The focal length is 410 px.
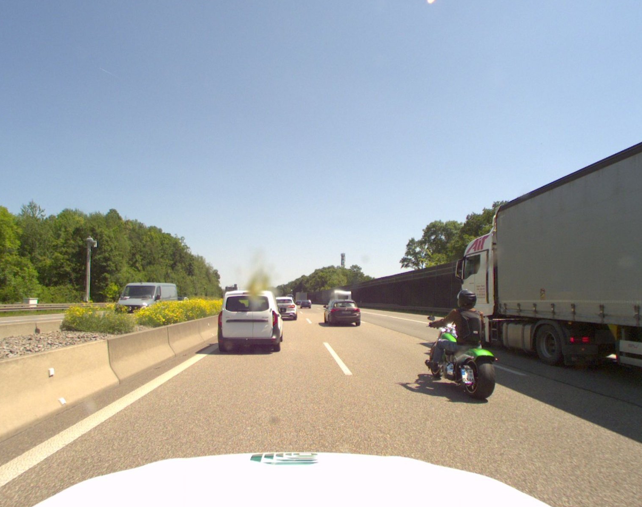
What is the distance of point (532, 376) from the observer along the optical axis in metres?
8.32

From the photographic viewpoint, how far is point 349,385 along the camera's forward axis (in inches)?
282

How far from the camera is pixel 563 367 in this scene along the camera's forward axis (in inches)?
365

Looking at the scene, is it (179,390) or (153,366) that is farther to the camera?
(153,366)

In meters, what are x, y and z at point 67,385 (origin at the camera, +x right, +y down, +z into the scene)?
(-3.68, 1.88, 5.43)

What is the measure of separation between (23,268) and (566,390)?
206 ft

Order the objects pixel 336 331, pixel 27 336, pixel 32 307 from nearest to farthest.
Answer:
pixel 27 336 → pixel 336 331 → pixel 32 307

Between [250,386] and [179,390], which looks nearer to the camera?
[179,390]

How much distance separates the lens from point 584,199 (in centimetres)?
884

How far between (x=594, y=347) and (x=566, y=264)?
1.75 metres

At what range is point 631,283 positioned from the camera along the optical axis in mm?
7570

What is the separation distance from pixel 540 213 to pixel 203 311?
11769 millimetres

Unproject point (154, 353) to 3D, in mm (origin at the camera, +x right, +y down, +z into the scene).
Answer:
(-3969, 2311, 9158)

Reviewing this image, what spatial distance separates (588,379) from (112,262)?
5957 cm

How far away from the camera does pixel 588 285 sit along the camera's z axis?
8.50 metres

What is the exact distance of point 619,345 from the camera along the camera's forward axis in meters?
8.95

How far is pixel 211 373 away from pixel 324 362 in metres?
2.81

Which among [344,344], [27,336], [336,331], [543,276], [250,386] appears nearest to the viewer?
[250,386]

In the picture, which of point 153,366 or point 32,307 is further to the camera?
point 32,307

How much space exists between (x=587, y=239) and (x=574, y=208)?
79 centimetres

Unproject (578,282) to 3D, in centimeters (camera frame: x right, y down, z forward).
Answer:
(504, 63, 882)

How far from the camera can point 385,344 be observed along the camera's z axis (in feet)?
45.3

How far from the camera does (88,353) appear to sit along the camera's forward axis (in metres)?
6.25
